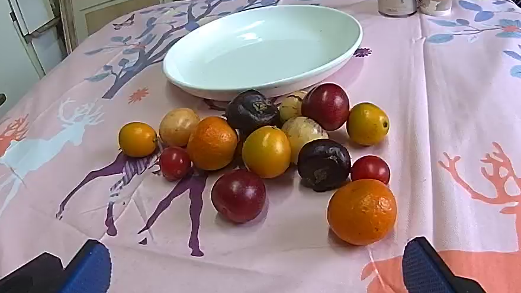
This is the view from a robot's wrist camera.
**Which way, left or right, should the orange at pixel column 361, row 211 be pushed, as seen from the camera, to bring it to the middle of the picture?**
Left.

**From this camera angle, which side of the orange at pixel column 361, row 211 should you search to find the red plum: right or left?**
Left.

